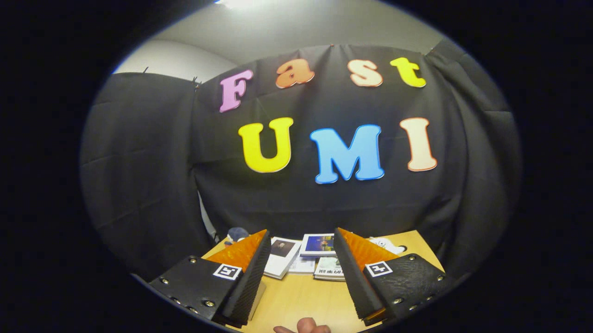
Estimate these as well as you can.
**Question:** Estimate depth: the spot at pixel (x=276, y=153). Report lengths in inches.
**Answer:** 33.5in

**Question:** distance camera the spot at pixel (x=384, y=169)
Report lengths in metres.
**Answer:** 0.701m

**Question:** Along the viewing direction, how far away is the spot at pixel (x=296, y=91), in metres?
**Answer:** 0.774m

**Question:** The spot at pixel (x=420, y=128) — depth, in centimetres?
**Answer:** 59.3cm

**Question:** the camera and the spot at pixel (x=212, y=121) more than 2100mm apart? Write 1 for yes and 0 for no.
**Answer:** 0

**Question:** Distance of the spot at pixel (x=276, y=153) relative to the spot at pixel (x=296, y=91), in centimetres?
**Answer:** 44.2cm

